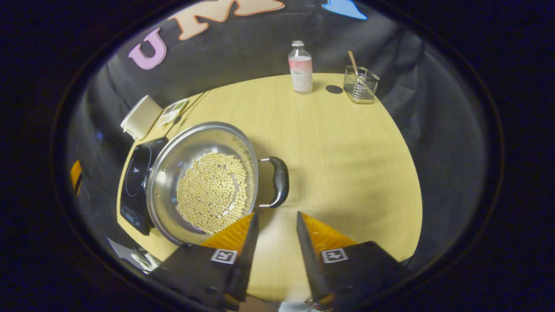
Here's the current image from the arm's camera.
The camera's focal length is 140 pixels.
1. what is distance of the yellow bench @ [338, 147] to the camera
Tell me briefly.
The camera is separated from the yellow bench @ [338, 147] by 0.26 m.
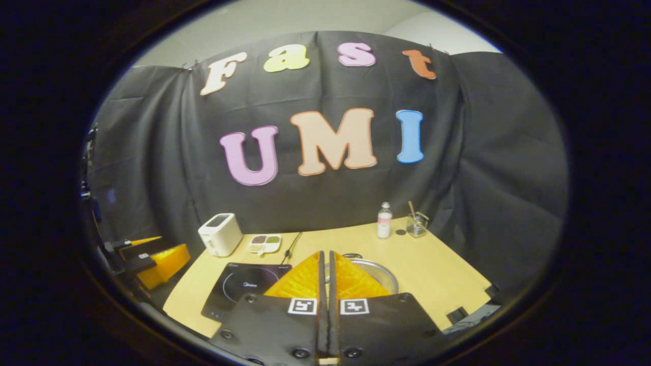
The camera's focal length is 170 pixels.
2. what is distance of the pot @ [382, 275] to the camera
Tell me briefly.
The camera is separated from the pot @ [382, 275] by 0.42 m.
